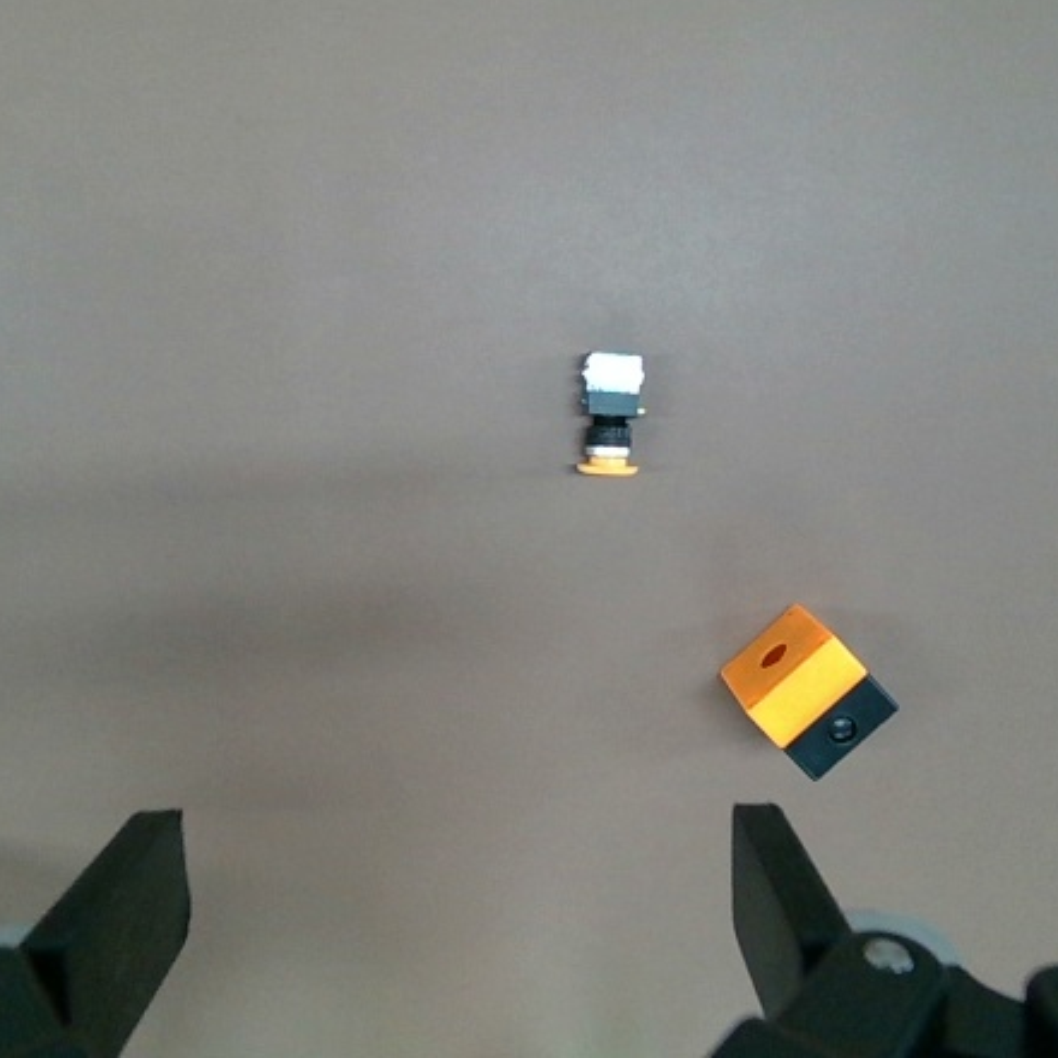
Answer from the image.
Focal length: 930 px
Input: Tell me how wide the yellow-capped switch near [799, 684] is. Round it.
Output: 9 centimeters
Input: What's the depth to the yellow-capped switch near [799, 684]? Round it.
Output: 56 centimeters
